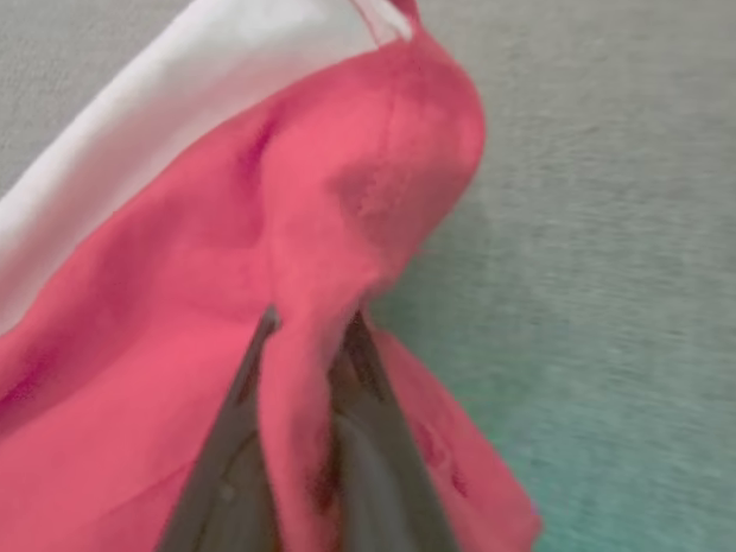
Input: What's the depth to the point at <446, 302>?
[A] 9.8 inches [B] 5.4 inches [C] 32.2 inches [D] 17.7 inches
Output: B
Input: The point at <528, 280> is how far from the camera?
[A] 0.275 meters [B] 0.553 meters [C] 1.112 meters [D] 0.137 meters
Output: D
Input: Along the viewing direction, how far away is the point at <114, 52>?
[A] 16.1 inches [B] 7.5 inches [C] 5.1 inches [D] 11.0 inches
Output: B
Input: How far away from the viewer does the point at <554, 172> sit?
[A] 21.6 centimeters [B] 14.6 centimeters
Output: B
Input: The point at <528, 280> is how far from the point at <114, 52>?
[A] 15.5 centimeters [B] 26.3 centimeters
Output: A
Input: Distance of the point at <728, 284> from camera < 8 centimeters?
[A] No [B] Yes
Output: A
